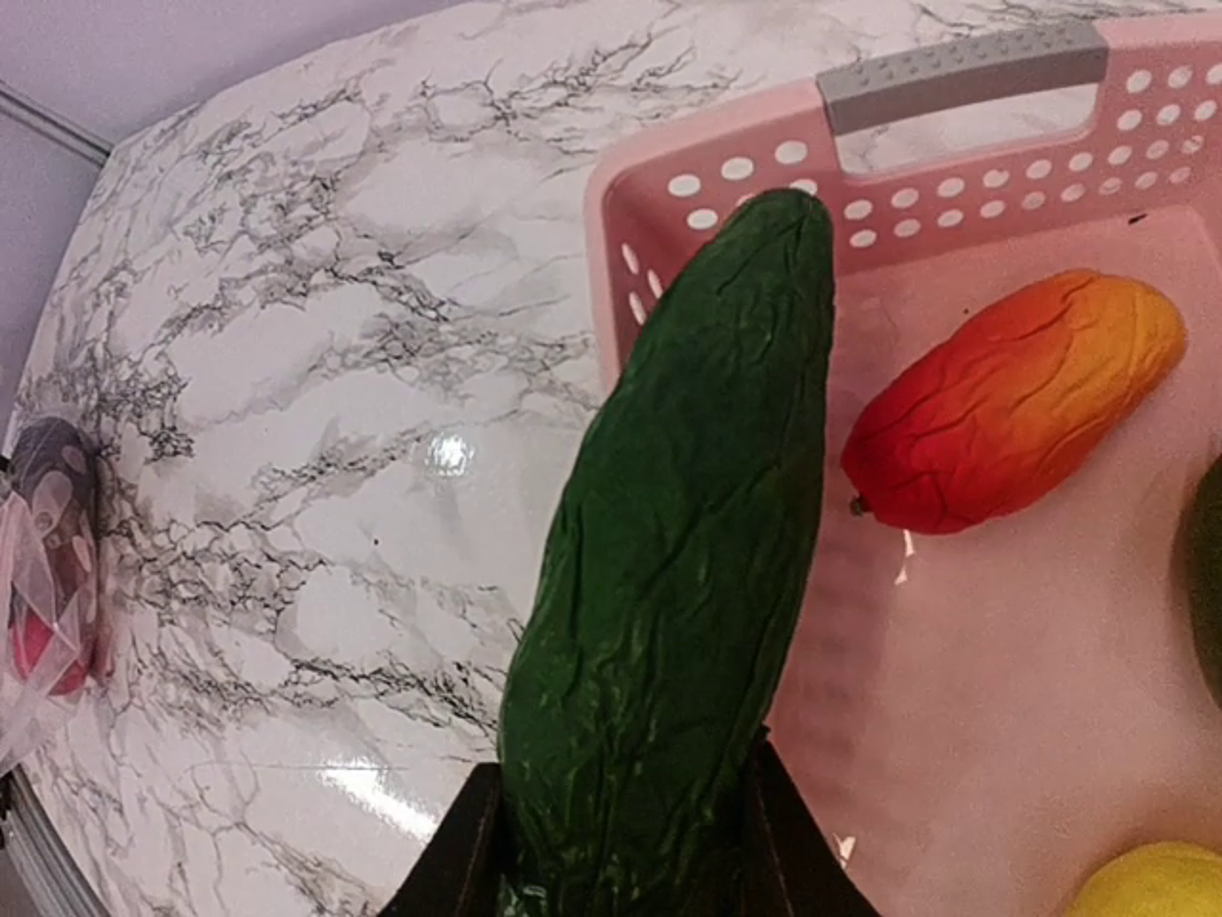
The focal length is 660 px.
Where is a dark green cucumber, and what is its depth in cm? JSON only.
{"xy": [642, 679], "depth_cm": 7.2}
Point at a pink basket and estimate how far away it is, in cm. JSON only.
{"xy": [995, 715], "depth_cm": 15.7}
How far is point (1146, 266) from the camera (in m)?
0.16
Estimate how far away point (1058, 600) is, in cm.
15.6
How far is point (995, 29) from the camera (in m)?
0.20
